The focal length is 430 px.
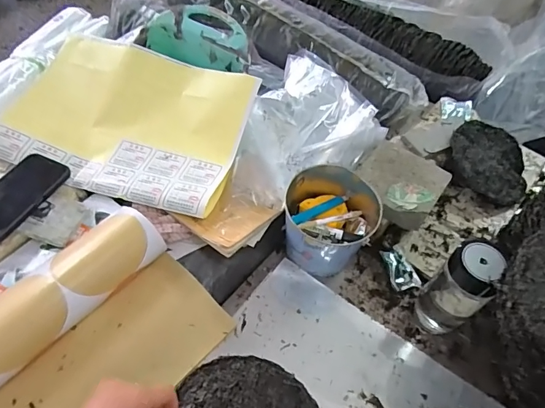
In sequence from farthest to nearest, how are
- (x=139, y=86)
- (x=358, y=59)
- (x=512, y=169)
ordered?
(x=358, y=59)
(x=512, y=169)
(x=139, y=86)

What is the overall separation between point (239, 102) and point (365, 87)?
1.190ft

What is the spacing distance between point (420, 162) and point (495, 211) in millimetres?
195

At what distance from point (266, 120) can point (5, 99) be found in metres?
0.485

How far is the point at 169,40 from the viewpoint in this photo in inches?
32.96

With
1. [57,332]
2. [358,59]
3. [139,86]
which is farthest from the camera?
[358,59]

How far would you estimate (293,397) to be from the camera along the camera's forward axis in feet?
1.620

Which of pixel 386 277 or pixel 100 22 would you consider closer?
pixel 386 277

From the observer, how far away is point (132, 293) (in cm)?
63.3

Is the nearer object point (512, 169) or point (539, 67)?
point (512, 169)

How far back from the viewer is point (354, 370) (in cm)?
65.1

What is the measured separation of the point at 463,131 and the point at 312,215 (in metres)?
0.411

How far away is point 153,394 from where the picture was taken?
444 millimetres

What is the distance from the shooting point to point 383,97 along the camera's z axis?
97.1 cm

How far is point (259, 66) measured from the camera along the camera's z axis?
981mm

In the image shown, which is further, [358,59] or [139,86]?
[358,59]

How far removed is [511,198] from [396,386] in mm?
457

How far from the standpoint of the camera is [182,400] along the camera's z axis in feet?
1.646

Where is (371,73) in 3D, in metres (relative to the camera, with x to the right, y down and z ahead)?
(0.227, -0.301, 0.989)

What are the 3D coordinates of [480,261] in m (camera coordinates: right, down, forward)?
(0.279, 0.077, 0.579)

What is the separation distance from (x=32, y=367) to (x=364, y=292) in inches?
19.90

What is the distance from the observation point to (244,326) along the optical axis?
2.200 ft

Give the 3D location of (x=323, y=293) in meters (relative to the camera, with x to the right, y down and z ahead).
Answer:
(0.086, 0.150, 0.720)
